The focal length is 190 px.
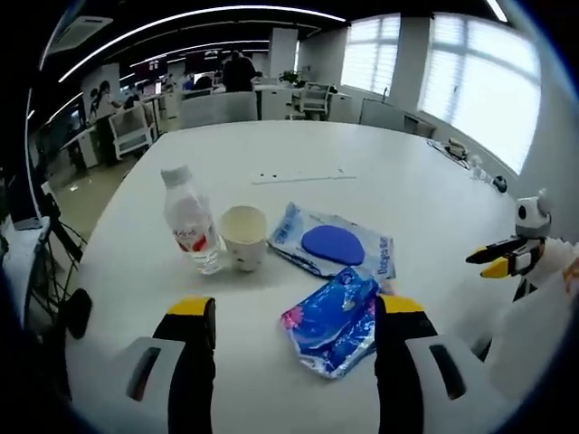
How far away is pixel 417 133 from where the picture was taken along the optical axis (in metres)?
1.736

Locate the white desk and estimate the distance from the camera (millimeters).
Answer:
(361, 166), 583 millimeters

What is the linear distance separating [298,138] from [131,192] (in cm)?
62.4

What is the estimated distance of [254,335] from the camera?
206mm

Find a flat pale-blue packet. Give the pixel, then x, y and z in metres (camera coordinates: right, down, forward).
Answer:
[289, 232], at (-0.009, 0.029, 0.326)

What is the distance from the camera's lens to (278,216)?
37.4cm

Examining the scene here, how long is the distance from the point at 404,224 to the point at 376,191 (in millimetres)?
130

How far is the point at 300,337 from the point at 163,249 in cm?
27.6

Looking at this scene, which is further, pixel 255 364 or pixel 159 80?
pixel 159 80

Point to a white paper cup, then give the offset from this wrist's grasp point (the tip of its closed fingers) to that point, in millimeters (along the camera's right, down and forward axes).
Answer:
(242, 237), offset (-69, -21, 130)

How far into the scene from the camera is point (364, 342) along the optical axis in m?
0.182

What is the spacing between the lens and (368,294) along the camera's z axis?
0.688 ft

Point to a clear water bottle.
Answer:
(189,231)

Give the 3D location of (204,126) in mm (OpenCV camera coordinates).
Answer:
(-460, -455, 818)

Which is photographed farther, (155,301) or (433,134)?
(433,134)

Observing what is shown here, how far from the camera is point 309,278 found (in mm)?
279

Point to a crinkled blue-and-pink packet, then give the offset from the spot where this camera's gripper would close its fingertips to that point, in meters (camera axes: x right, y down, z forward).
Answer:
[332,307], offset (0.050, 0.067, 0.097)

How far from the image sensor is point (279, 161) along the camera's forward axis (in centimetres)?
55.0

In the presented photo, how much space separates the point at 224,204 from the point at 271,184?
0.126 m

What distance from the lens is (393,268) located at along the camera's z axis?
269 mm

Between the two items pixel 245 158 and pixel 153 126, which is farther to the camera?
pixel 153 126

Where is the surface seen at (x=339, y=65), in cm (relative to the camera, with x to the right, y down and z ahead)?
(101.3, -343.1, 329.3)
